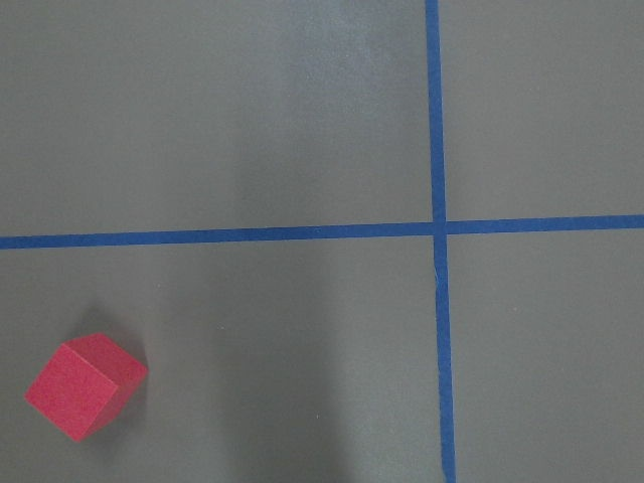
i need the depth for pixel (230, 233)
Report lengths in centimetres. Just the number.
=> 36.9
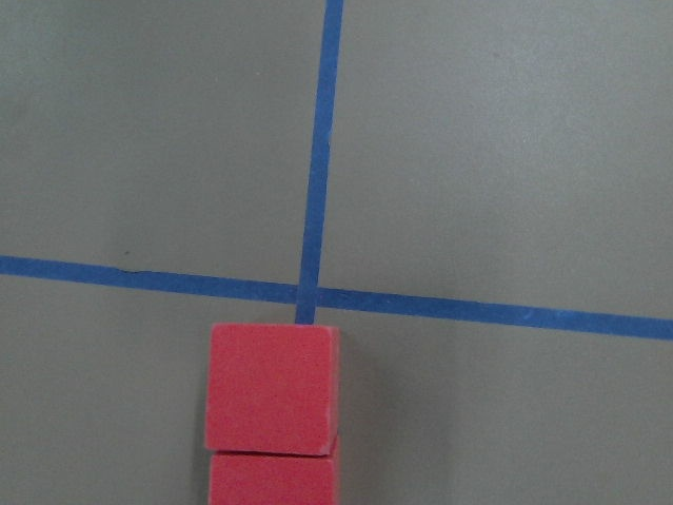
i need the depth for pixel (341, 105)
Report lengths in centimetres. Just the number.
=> 26.3
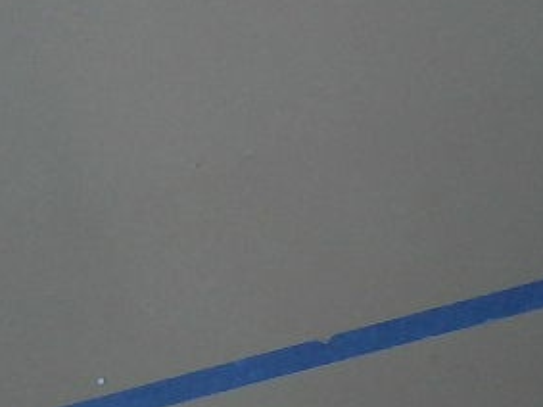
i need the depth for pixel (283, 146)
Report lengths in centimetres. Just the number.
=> 35.1
